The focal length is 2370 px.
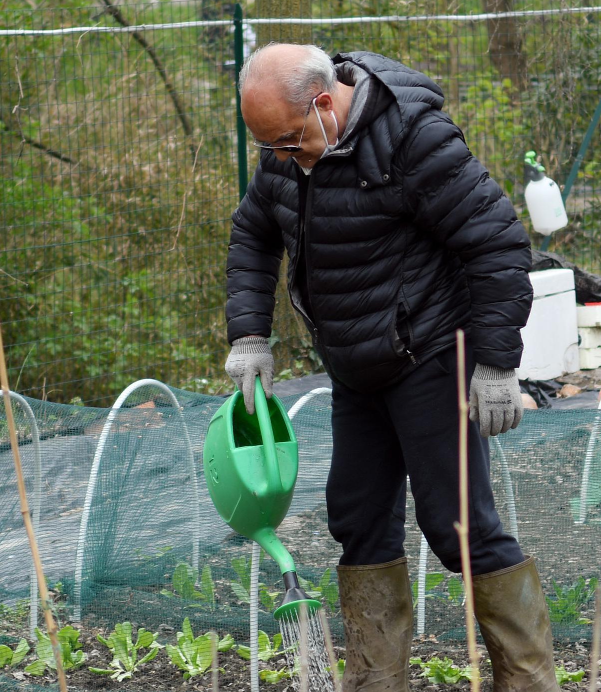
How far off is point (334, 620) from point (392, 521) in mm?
1324

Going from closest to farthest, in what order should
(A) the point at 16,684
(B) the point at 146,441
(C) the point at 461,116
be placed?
1. (A) the point at 16,684
2. (B) the point at 146,441
3. (C) the point at 461,116

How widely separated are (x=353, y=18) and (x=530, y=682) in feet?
28.9

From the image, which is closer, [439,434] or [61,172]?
[439,434]

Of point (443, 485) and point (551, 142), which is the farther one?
point (551, 142)

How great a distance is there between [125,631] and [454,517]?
1.80m

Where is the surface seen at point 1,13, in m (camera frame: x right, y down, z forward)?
(-1.64, -1.82, 13.07)

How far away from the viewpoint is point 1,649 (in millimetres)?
7297

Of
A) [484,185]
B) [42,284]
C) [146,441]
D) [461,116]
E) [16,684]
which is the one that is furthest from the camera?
[461,116]

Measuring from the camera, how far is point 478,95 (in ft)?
56.4

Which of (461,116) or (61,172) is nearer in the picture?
(61,172)

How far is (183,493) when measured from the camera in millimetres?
8666

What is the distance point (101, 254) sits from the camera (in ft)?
45.2

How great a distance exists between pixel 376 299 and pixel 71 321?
7.79 meters

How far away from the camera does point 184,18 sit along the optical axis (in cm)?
2230

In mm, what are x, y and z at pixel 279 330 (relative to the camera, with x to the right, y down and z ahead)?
(-134, -94, 14957)

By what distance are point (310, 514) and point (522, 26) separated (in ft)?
27.5

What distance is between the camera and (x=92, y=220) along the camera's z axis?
13.7 m

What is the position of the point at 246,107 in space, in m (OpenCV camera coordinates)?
(-0.13, -0.56, 5.64)

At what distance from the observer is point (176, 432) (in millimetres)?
8654

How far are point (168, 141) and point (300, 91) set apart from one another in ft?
29.2

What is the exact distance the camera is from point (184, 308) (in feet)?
47.2

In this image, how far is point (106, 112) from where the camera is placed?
1398 centimetres
